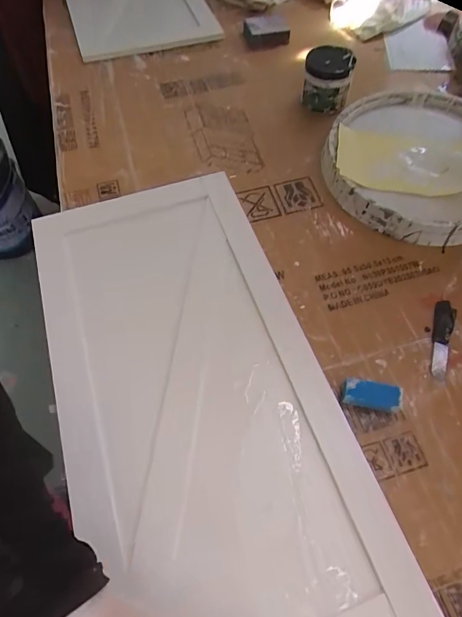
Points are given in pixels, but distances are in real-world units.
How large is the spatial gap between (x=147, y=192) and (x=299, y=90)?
326 millimetres

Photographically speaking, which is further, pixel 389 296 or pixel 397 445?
pixel 389 296

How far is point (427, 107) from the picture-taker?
0.636m

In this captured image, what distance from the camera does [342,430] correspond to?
41.2 centimetres

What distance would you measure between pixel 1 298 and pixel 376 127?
46.23 inches

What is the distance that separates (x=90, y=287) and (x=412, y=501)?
0.497 meters

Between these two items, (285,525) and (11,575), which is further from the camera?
(285,525)

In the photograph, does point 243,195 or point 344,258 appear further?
point 243,195

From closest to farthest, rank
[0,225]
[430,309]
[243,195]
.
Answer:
1. [430,309]
2. [243,195]
3. [0,225]

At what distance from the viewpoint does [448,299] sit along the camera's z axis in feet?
1.648

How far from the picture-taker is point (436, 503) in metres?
0.399

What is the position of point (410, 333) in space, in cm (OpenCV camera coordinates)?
(22.4, 3.2, 48.1)

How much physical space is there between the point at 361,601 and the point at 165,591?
0.183m

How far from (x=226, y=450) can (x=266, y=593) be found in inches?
5.18

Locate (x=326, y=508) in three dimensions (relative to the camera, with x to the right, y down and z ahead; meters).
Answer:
(0.095, 0.199, 0.382)

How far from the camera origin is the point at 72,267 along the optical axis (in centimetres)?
57.9

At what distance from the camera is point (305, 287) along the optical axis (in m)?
0.516

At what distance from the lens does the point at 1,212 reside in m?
1.295

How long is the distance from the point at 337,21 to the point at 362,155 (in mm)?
468

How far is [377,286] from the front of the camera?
1.686ft

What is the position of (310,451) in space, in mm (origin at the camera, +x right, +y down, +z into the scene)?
(84, 152, 408)

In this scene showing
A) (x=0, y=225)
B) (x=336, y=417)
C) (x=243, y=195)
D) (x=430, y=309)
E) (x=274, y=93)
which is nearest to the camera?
(x=336, y=417)

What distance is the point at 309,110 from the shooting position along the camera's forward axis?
643 millimetres
